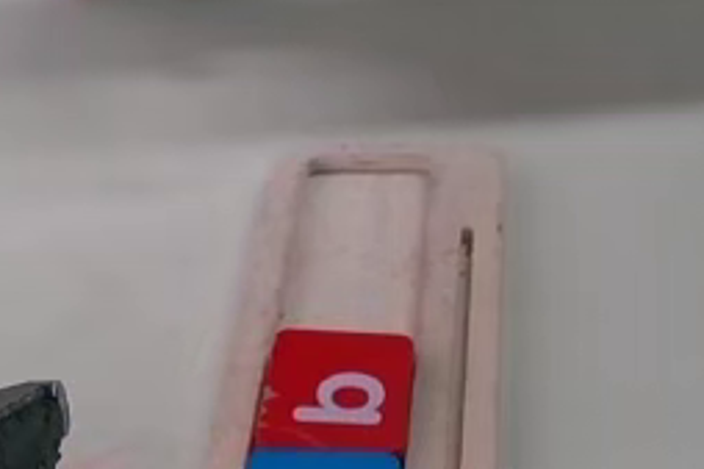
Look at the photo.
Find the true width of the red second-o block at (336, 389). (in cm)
Looks like 3.1 cm.

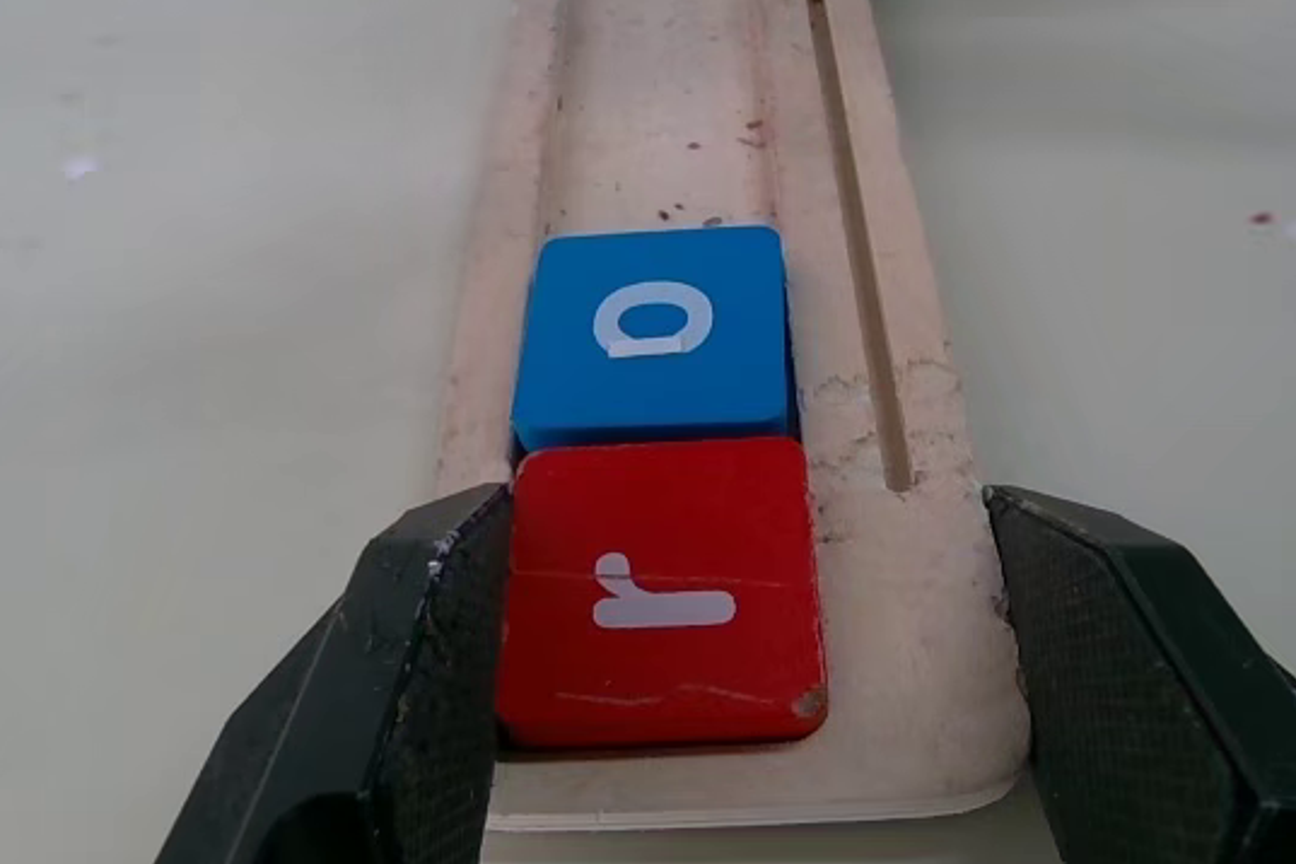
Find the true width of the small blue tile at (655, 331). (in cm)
Looks like 3.2 cm.

